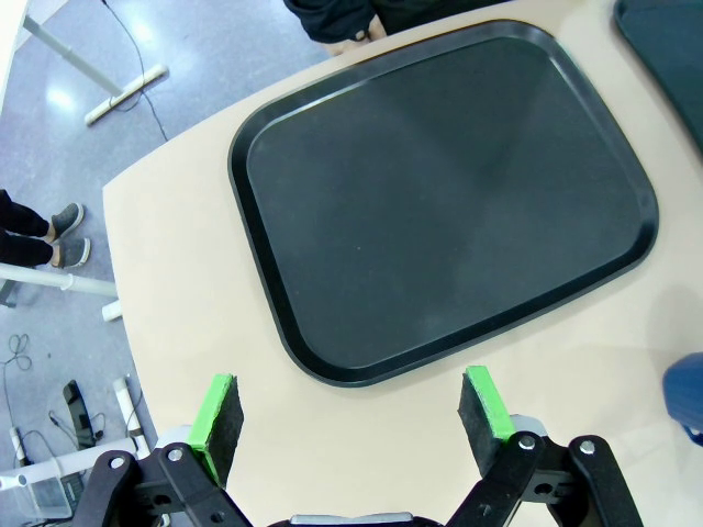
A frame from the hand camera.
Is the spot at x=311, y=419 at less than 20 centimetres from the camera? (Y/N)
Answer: N
